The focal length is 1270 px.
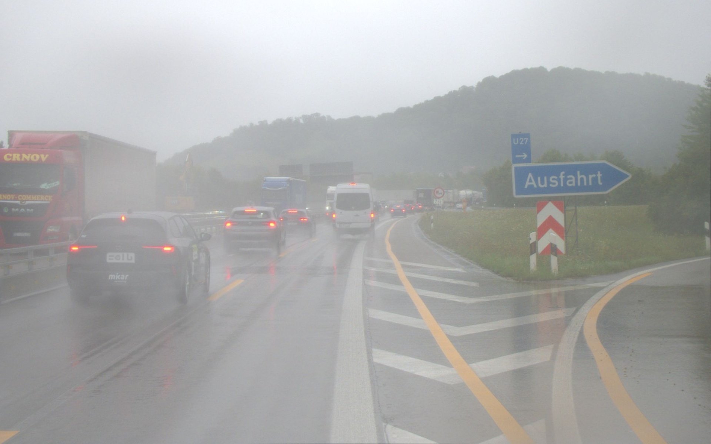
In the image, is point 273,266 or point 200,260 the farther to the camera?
point 273,266

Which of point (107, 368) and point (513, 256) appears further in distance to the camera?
point (513, 256)

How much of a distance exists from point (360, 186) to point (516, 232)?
30.0 m

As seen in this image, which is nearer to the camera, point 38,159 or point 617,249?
point 617,249

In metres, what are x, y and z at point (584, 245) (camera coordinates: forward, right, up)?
(28.40, 5.18, -0.62)

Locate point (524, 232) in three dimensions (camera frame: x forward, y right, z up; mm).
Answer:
(28592, 3869, -334)

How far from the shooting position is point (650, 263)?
31.1m

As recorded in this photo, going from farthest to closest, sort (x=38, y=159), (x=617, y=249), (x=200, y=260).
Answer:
1. (x=38, y=159)
2. (x=617, y=249)
3. (x=200, y=260)

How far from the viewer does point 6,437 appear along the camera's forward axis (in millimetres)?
8270

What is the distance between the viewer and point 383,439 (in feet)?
27.3

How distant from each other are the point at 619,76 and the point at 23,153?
820 inches

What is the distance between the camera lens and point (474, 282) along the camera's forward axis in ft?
94.2

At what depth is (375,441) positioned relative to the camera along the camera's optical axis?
329 inches

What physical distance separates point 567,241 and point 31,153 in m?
19.6

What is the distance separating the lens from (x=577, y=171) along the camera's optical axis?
36.7 m

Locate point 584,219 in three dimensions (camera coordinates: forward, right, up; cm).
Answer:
(2838, 517, -5)

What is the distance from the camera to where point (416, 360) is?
94.0ft

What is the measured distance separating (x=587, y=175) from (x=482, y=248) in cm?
907

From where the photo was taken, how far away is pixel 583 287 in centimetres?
2834

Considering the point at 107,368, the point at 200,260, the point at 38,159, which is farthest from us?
the point at 38,159

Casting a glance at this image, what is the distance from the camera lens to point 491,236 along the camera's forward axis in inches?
1129

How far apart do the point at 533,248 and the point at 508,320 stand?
1.70 meters

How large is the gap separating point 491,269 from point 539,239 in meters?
1.26
